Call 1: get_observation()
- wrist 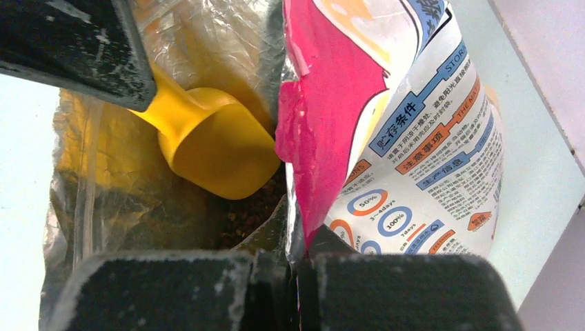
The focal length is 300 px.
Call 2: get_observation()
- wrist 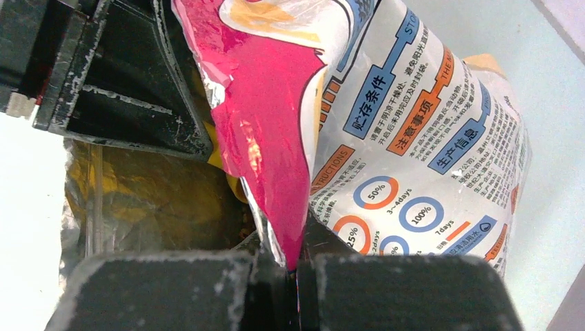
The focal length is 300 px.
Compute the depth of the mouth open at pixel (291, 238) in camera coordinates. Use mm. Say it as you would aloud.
eighty-nine millimetres
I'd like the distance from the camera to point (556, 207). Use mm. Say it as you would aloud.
four hundred nineteen millimetres
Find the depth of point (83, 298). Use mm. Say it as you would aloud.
thirty-two millimetres
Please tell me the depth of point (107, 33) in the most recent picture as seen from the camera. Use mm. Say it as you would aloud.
one hundred twenty-five millimetres
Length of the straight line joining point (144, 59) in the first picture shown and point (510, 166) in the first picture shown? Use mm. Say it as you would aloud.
five hundred twenty-seven millimetres
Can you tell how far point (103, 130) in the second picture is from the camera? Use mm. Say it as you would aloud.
one hundred forty-four millimetres
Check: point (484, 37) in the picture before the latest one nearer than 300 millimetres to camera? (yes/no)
no
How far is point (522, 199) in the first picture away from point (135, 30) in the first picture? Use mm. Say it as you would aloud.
five hundred seventy-eight millimetres
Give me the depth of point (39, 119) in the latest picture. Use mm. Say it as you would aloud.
one hundred eighteen millimetres
